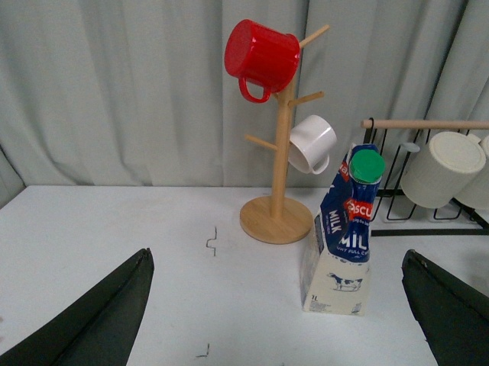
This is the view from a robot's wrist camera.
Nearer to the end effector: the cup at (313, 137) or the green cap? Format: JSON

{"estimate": "green cap"}

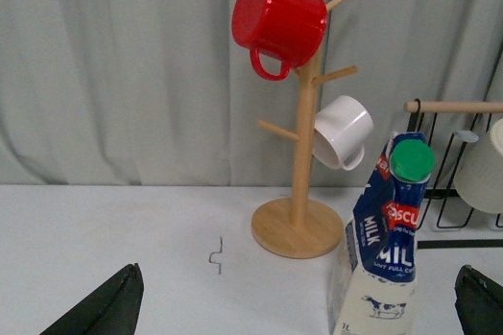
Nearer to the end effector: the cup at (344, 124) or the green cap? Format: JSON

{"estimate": "green cap"}

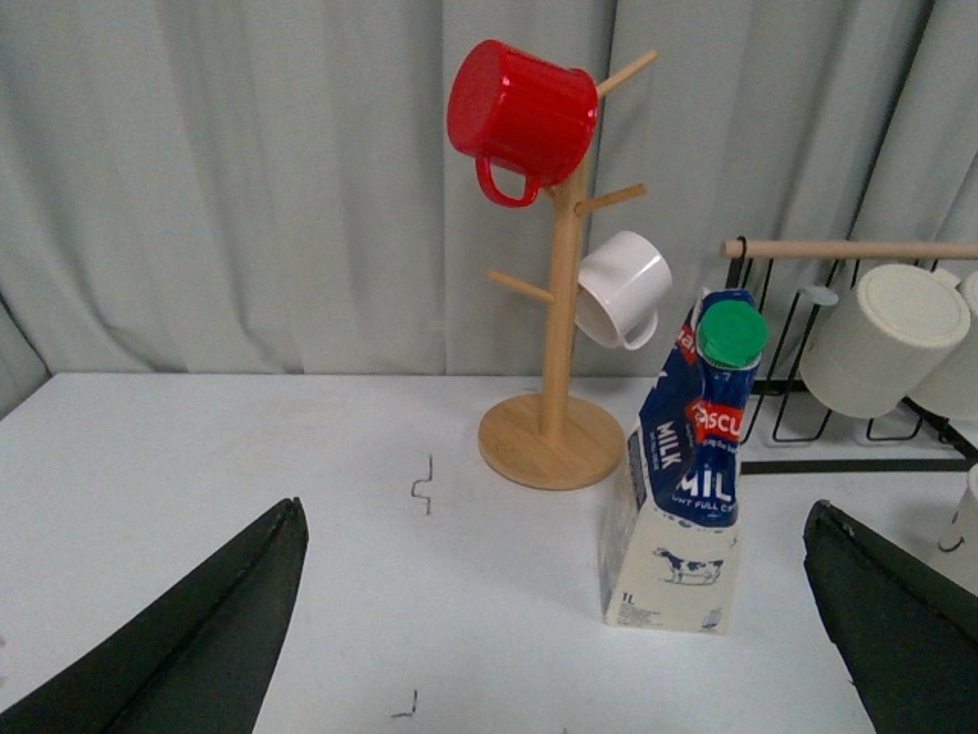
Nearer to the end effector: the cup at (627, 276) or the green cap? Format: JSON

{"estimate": "green cap"}

